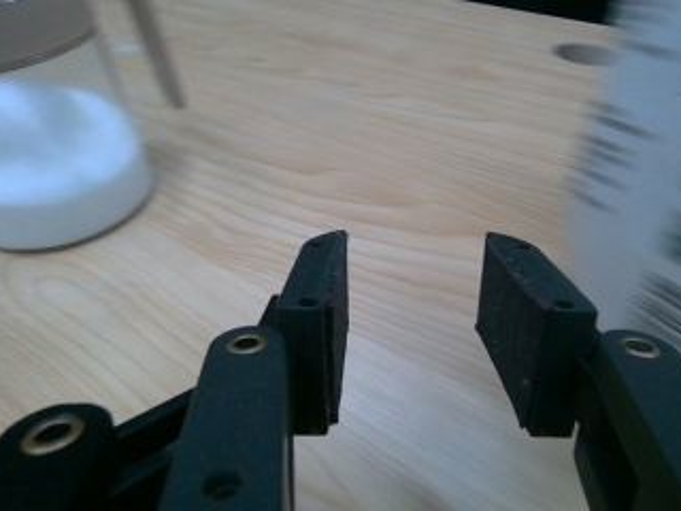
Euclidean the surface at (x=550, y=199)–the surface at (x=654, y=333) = 4.3 inches
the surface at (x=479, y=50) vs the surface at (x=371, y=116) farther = the surface at (x=479, y=50)
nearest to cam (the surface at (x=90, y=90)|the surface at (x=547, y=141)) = the surface at (x=90, y=90)
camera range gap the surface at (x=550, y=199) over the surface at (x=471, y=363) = 2.5 inches
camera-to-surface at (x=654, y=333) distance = 4.8 inches
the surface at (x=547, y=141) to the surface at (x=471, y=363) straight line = 6.5 inches
